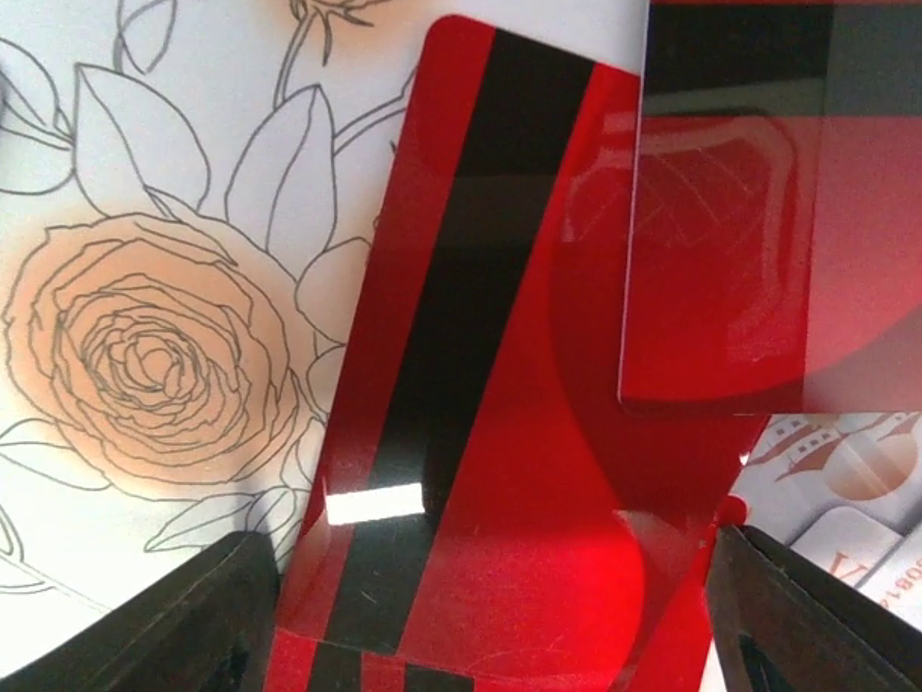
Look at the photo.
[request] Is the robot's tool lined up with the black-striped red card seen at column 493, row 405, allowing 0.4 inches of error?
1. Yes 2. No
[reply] 2. No
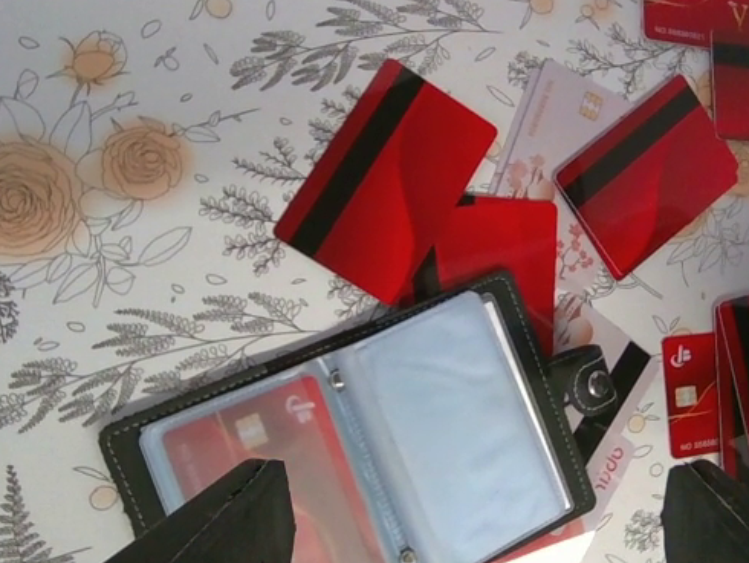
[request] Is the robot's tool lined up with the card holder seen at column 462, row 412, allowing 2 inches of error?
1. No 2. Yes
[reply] 1. No
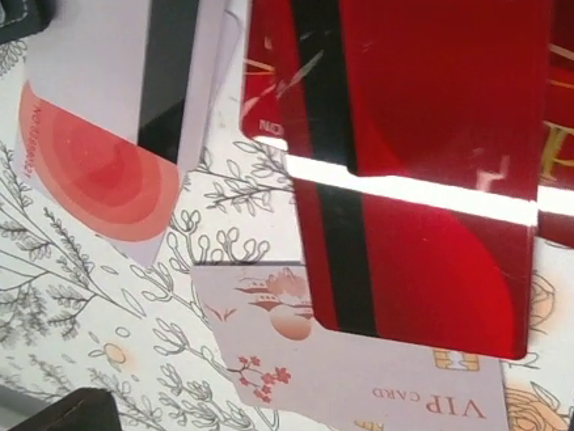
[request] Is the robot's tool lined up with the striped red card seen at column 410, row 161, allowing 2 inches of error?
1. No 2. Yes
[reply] 2. Yes
